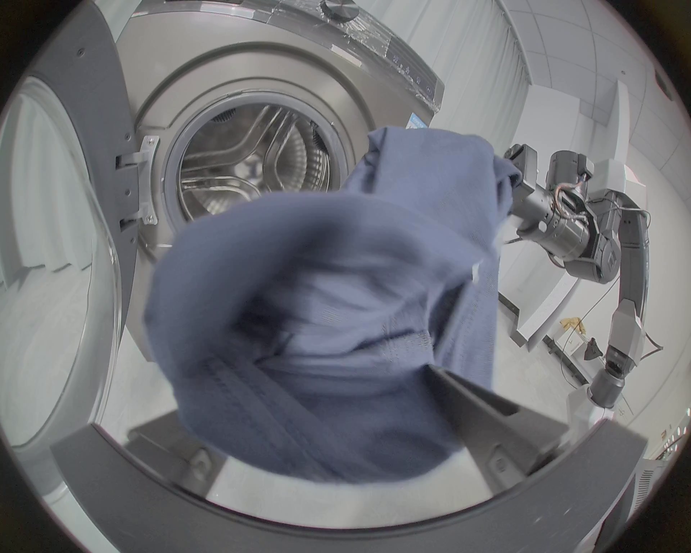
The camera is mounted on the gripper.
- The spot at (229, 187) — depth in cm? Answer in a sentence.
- The z-distance from the camera to the spot at (229, 187) is 46.4 cm.
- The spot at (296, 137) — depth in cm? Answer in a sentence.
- The z-distance from the camera to the spot at (296, 137) is 48.1 cm.
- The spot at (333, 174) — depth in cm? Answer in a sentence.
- The z-distance from the camera to the spot at (333, 174) is 32.7 cm.
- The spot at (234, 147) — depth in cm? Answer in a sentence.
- The z-distance from the camera to the spot at (234, 147) is 39.4 cm.
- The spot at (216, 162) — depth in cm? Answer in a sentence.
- The z-distance from the camera to the spot at (216, 162) is 39.9 cm.
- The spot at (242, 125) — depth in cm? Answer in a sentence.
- The z-distance from the camera to the spot at (242, 125) is 36.9 cm.
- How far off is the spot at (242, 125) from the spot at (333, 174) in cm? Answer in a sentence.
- A string stretched from the spot at (333, 174) to the spot at (242, 125) would measure 32.3 cm.
